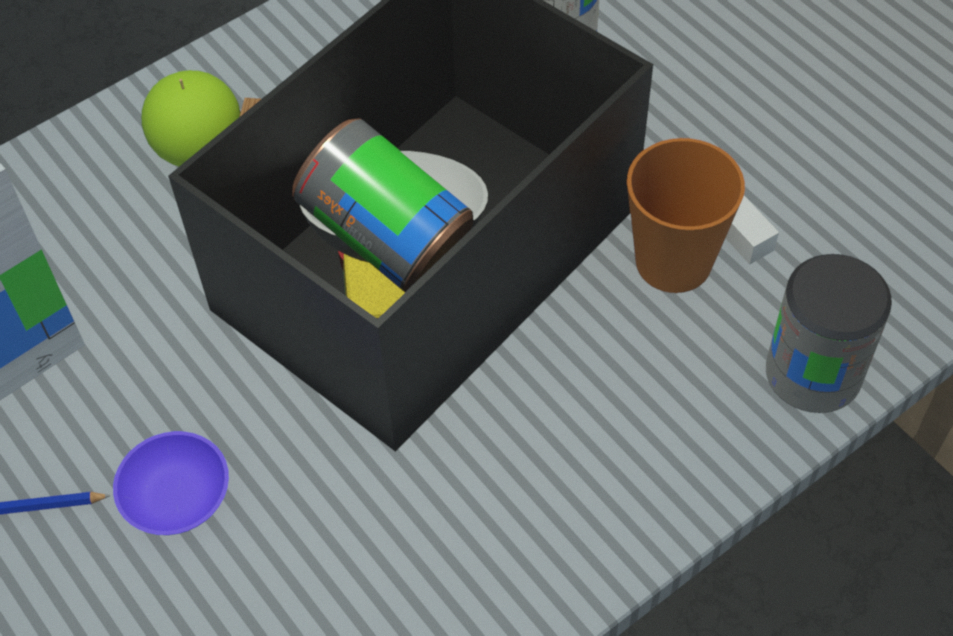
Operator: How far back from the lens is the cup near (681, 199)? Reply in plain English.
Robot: The picture puts the cup near (681, 199) at a depth of 1170 mm.
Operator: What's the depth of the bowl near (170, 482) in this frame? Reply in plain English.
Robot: Relative to the camera, the bowl near (170, 482) sits at a depth of 1081 mm.
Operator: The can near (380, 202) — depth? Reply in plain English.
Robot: From the lens, the can near (380, 202) is about 988 mm away.
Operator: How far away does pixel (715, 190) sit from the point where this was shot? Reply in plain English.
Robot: The camera is separated from pixel (715, 190) by 1145 mm.
